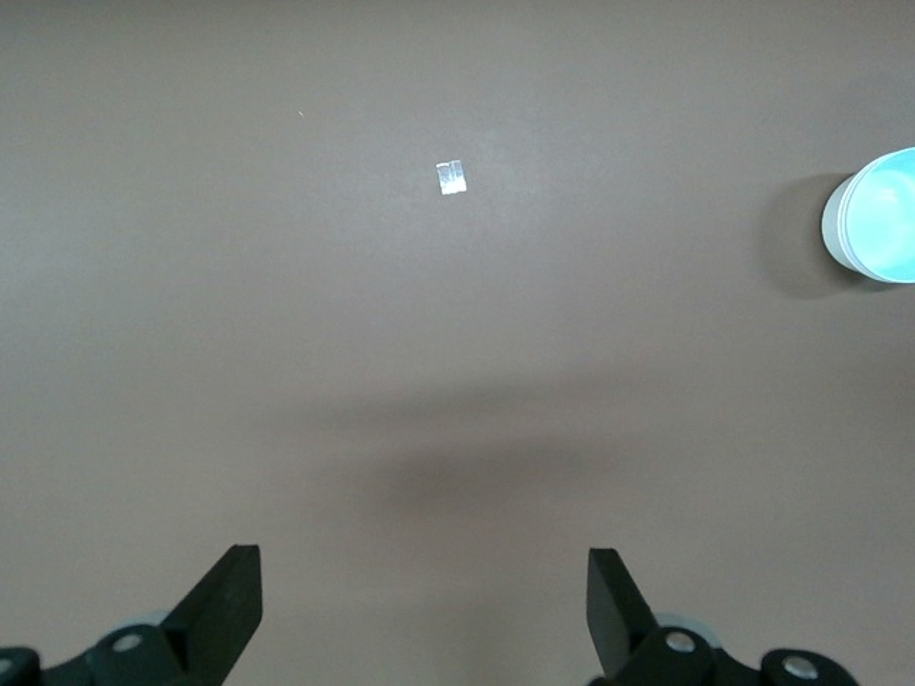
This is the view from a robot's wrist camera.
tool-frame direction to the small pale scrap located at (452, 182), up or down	up
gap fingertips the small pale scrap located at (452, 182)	18in
